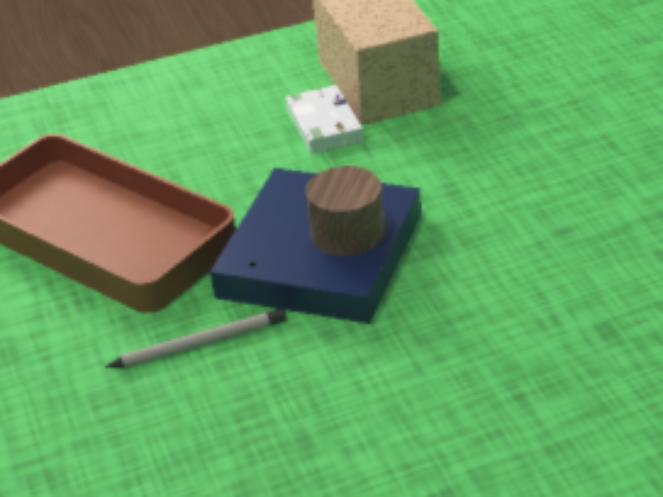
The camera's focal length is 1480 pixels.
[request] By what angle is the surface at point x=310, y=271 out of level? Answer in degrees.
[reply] 0 degrees.
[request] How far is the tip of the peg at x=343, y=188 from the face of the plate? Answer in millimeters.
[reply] 38 mm.
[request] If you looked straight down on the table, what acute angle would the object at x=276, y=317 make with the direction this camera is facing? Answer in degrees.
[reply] 75 degrees.
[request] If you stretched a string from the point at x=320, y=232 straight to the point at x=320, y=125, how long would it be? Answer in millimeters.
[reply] 164 mm.
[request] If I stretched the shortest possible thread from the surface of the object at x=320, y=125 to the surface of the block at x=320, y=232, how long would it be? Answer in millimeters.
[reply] 50 mm.
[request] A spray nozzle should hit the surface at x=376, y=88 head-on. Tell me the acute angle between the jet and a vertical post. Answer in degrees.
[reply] 90 degrees.
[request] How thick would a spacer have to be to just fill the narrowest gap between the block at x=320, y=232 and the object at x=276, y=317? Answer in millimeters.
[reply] 6 mm.
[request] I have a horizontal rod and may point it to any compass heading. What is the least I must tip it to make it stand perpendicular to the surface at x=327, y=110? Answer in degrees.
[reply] 90 degrees.
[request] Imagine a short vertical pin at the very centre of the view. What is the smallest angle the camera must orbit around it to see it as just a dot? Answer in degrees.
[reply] 51 degrees.
